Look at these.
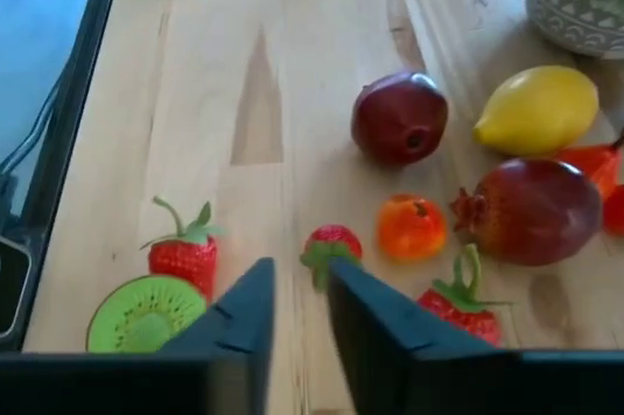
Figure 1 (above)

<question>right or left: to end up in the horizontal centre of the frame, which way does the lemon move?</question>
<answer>Left.</answer>
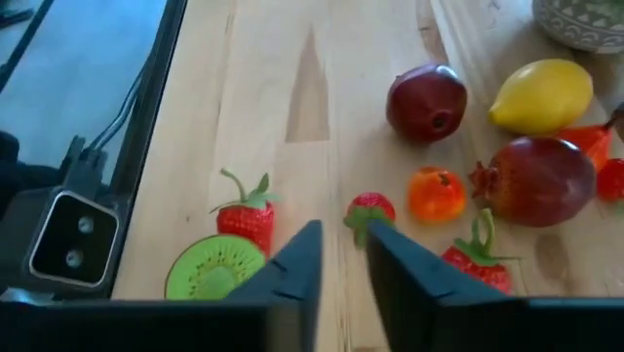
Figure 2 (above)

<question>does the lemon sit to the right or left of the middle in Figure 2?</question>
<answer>Right.</answer>
